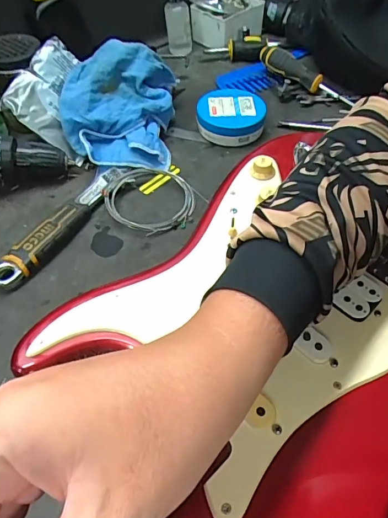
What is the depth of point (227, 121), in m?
0.493
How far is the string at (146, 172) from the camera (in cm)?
43.1
